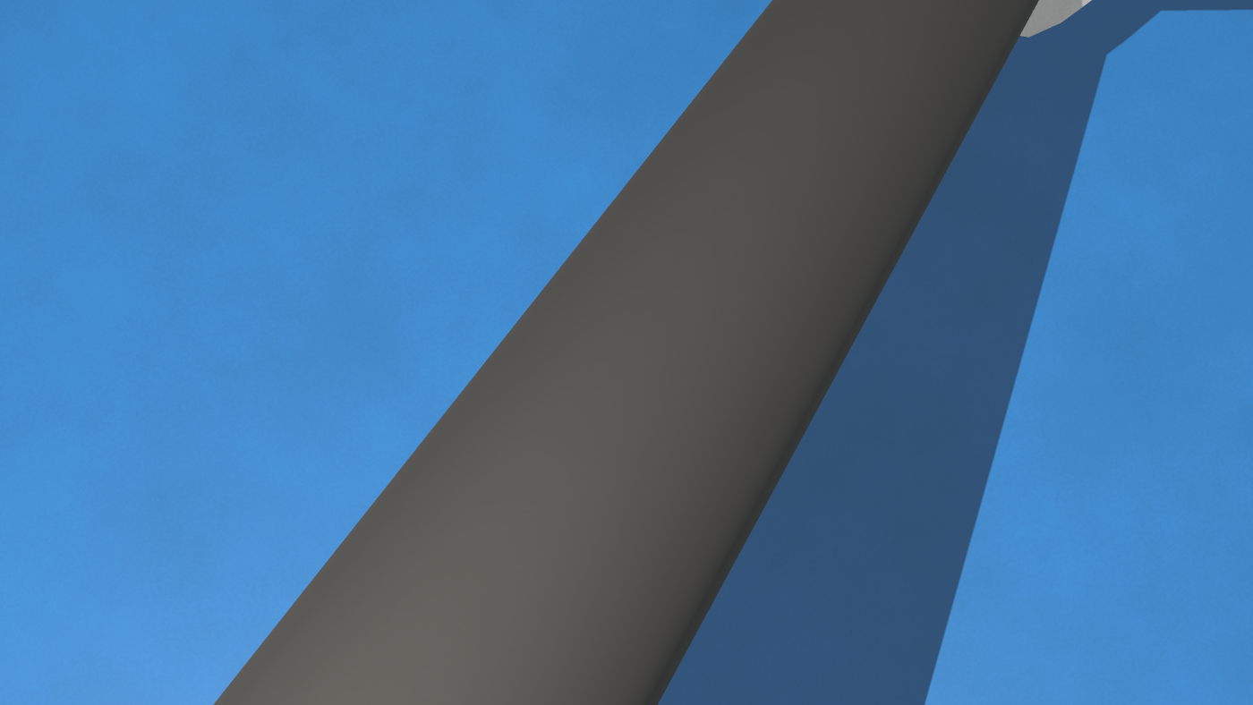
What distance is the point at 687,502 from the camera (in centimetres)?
30.8

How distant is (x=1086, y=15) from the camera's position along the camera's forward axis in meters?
0.67

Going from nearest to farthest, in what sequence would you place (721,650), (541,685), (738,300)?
(541,685) → (738,300) → (721,650)

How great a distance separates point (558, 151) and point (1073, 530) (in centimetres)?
16.2

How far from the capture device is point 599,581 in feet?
0.94

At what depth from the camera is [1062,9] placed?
1.862 ft

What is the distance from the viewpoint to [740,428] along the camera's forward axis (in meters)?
0.33

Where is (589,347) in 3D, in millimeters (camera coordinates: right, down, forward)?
(-5, -1, 320)

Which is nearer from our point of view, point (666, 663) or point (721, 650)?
point (666, 663)

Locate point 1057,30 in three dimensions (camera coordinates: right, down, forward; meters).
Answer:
(0.113, -0.085, 0.663)

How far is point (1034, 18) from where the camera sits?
55.9 centimetres

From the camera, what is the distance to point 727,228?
352 mm

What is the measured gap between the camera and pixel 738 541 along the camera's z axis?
32.4 centimetres

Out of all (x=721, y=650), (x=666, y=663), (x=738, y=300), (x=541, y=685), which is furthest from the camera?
(x=721, y=650)

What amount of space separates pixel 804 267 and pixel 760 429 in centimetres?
3.5

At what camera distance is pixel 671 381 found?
1.046 ft

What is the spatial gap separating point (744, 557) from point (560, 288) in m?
0.27

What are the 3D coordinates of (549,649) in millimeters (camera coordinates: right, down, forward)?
(-8, 32, 274)

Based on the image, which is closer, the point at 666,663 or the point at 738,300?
the point at 666,663

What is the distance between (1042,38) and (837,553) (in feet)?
0.51

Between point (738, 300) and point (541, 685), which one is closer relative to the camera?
point (541, 685)

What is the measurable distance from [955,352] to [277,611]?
0.584 feet

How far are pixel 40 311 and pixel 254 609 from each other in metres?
0.10
